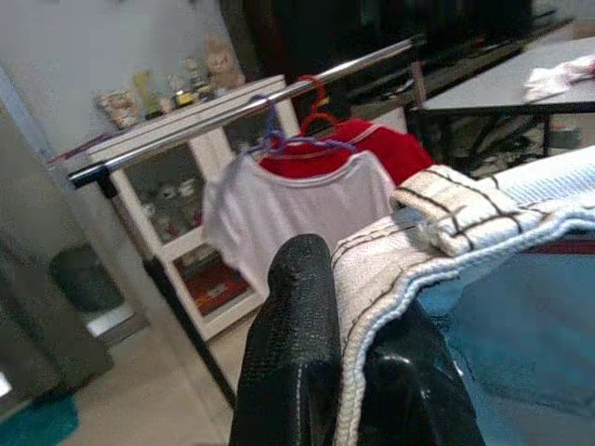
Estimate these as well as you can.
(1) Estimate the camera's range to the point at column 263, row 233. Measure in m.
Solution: 0.737
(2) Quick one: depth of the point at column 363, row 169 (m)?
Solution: 0.627
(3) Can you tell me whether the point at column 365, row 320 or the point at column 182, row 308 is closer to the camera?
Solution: point at column 365, row 320
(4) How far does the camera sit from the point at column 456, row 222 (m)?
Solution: 0.069
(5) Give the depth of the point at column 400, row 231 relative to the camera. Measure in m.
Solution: 0.081
